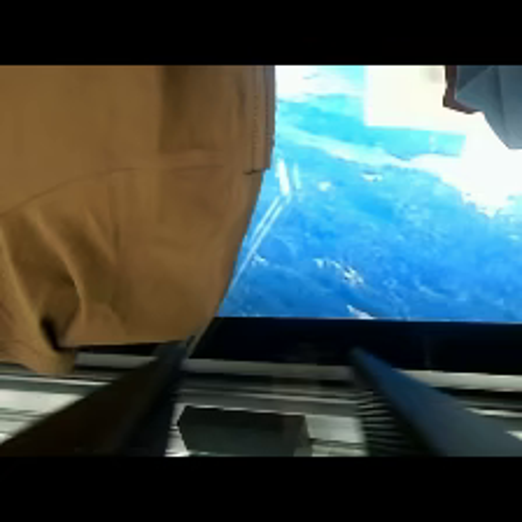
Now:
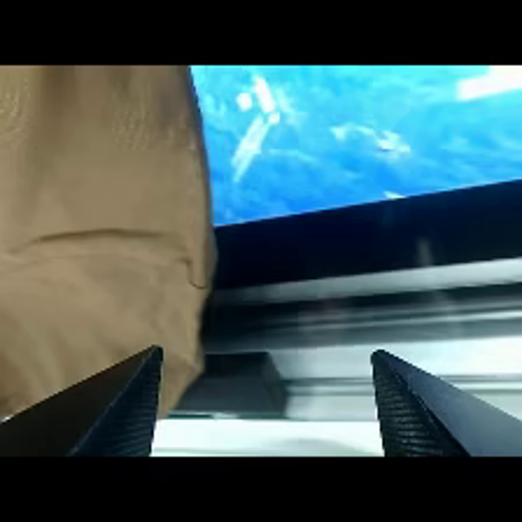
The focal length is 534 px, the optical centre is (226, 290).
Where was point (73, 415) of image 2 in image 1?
on the gripper
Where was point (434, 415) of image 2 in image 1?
on the gripper
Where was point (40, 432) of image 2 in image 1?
on the gripper
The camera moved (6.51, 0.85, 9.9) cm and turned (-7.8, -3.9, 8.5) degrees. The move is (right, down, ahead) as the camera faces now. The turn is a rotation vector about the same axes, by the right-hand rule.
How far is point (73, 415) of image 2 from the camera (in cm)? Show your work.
Match in image 1: it moves with the camera, so can't triangulate
Depth ≈ 11.9 cm
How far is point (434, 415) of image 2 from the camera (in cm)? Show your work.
Match in image 1: it moves with the camera, so can't triangulate
Depth ≈ 12.6 cm
